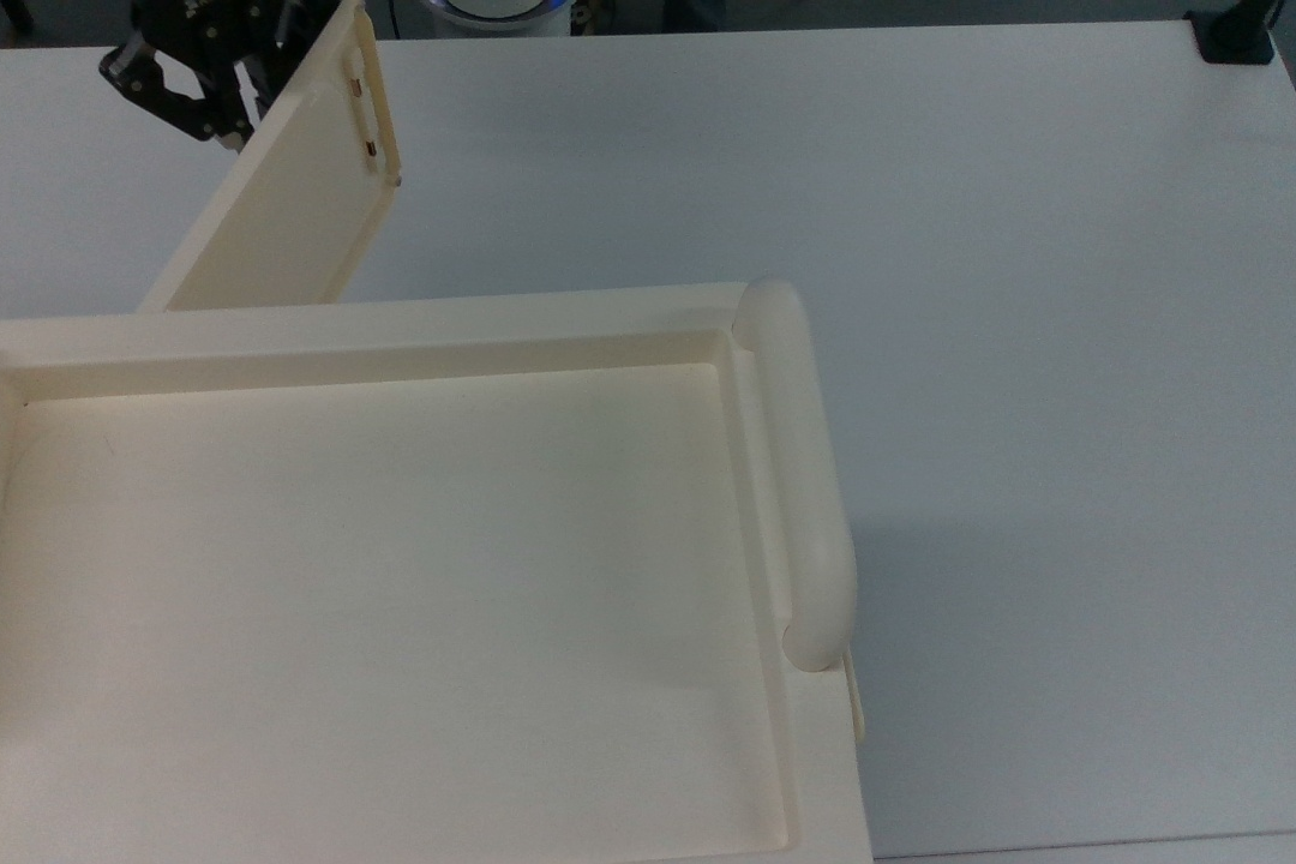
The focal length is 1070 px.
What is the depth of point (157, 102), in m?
0.545
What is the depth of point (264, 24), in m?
0.549
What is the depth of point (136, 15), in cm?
52.8
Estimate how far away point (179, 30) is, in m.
0.530
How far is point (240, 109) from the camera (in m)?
0.579
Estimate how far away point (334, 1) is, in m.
0.576
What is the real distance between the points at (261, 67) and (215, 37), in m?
0.037
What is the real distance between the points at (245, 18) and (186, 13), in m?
0.030
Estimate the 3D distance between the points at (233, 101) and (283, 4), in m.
0.058
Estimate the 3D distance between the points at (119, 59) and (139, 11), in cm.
2.7
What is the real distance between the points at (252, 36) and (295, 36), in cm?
4.9
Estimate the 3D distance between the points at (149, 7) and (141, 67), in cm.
3.2
